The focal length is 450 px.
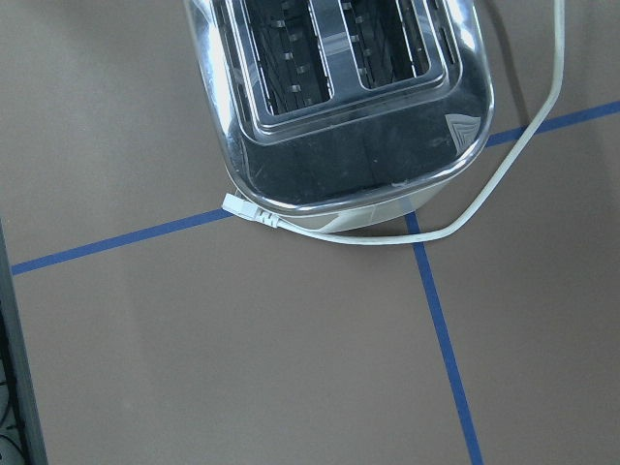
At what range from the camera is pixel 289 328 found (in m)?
0.407

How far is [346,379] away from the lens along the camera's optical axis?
0.399m

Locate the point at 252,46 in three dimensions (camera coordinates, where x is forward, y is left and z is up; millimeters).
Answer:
(240, 31, 100)

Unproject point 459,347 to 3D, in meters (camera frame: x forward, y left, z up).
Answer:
(0.393, -0.131, -0.099)

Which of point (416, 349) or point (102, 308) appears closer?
point (416, 349)

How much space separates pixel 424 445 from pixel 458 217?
201 millimetres

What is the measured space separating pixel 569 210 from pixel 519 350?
129mm

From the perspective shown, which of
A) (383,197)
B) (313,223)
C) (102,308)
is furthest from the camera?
(102,308)

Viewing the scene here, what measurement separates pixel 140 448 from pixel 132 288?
14.8 centimetres

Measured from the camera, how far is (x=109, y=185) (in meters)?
0.432

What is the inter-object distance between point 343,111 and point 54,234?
1.127 ft

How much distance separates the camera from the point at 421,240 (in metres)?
0.398

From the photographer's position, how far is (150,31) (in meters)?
0.438

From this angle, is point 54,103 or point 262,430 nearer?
point 262,430

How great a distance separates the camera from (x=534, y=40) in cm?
40.2

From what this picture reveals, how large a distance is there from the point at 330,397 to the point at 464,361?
0.398ft

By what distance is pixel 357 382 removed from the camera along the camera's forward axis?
0.398 m

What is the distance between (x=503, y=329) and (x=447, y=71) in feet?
0.830

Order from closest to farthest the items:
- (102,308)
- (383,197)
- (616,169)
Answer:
(383,197)
(616,169)
(102,308)

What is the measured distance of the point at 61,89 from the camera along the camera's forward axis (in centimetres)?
44.4

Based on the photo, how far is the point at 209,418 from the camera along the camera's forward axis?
41.0cm

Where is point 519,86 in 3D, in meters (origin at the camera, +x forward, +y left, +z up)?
(0.401, -0.187, 0.132)

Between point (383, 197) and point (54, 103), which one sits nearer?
point (383, 197)
